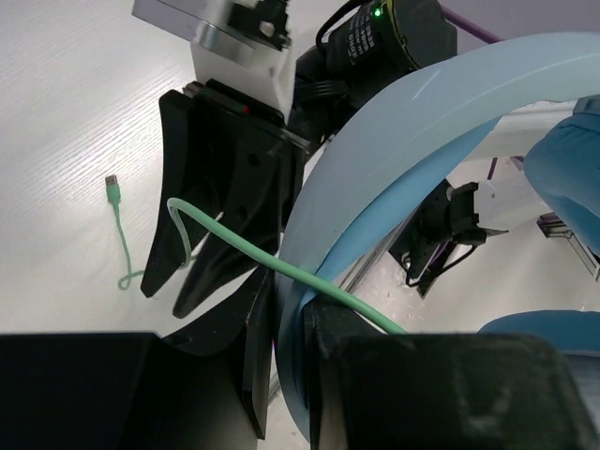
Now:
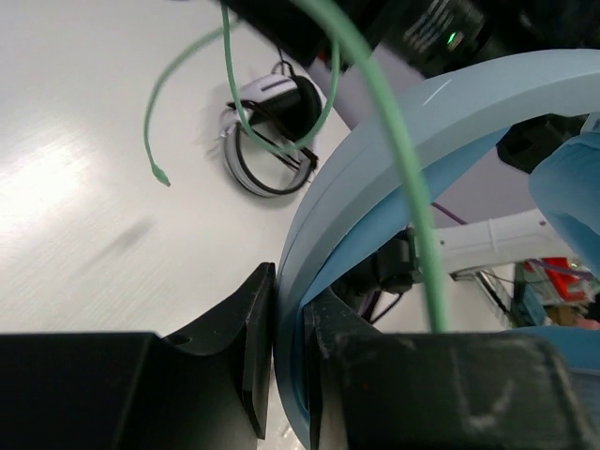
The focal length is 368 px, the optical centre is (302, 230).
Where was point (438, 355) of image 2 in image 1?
on the gripper
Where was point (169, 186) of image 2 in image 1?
hidden
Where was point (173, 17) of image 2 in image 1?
out of view
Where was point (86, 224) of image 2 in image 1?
hidden
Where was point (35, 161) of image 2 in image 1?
[147, 116]
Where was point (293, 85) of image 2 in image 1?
hidden
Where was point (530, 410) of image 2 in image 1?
on the gripper
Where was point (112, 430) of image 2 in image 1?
on the gripper
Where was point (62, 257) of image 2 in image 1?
hidden
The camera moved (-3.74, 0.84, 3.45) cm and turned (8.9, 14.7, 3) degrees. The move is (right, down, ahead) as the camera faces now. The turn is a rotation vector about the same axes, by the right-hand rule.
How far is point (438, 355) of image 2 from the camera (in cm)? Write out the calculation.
Match in image 1: it moves with the camera, so can't triangulate
Estimated depth: about 3.3 cm
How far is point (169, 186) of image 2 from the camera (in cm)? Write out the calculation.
Match in image 1: hidden, so can't triangulate
Estimated depth: about 46.2 cm
